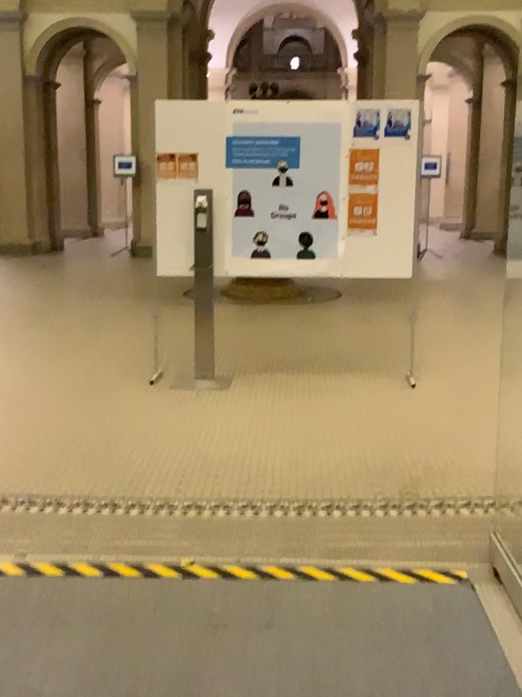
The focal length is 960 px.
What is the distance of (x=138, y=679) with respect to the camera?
2791mm

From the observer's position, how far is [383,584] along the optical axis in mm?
3463

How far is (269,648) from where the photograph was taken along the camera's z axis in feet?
9.82

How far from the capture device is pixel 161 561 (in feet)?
12.0

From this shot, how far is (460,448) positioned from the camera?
5004 mm

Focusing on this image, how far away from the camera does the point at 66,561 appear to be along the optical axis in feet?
11.9

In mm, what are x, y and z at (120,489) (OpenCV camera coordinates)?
(-656, 656, 4485)

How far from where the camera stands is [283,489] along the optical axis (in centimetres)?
449

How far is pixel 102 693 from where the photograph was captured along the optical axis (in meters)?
2.71

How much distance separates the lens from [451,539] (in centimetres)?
389
